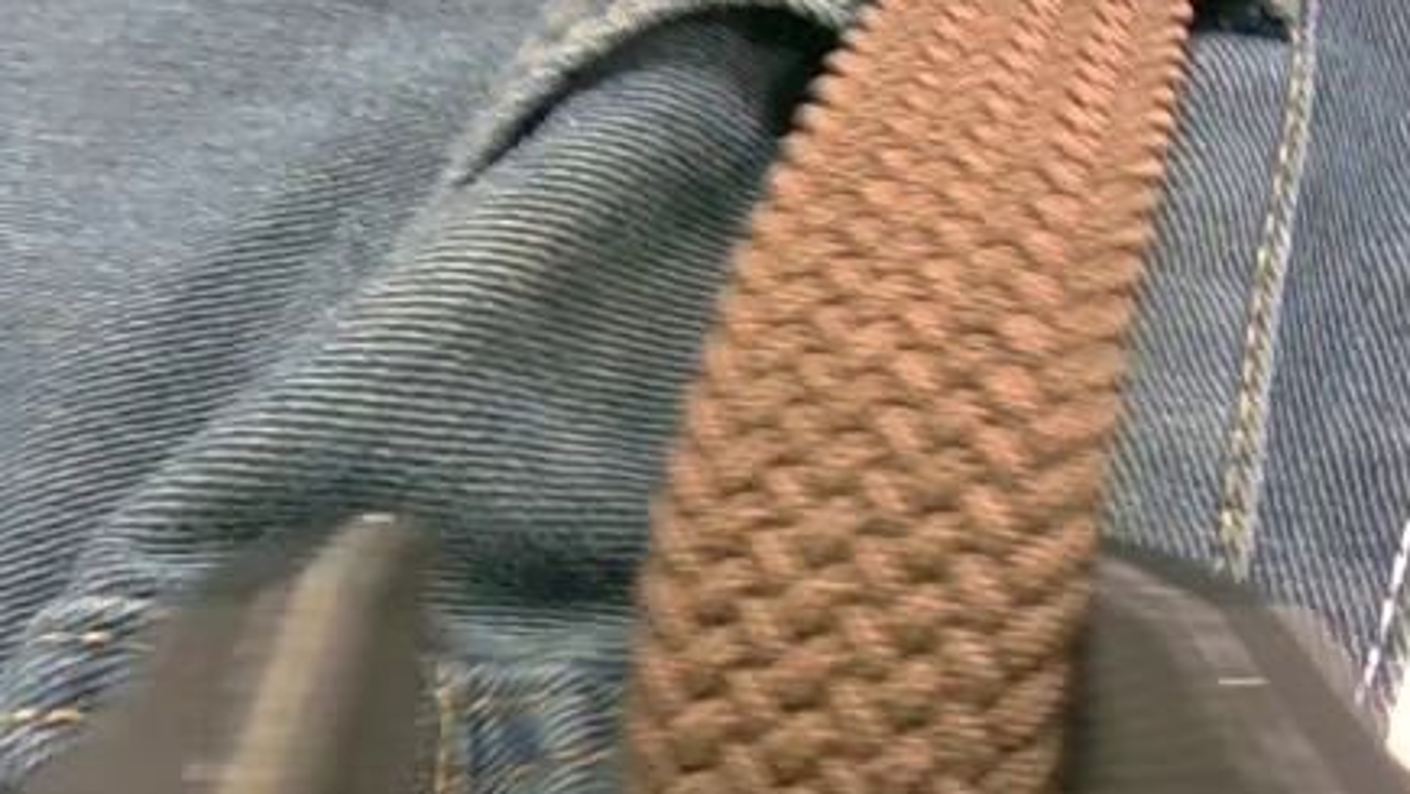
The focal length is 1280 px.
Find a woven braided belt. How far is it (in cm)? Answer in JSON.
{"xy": [883, 497], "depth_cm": 8.3}
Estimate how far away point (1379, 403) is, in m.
0.111
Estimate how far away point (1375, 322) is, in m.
0.113
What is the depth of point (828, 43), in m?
0.112
